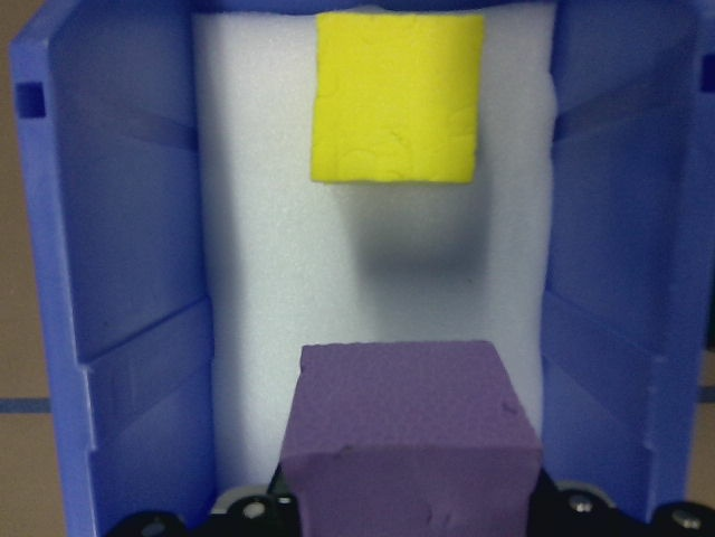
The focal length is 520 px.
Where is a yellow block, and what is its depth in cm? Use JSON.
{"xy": [398, 75], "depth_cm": 18.0}
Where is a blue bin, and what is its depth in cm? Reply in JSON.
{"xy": [103, 69], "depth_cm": 17.4}
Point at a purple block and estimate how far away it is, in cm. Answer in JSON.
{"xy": [413, 459], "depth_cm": 13.4}
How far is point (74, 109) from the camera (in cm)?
16.0
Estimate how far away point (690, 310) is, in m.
0.154
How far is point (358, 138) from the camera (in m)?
0.182
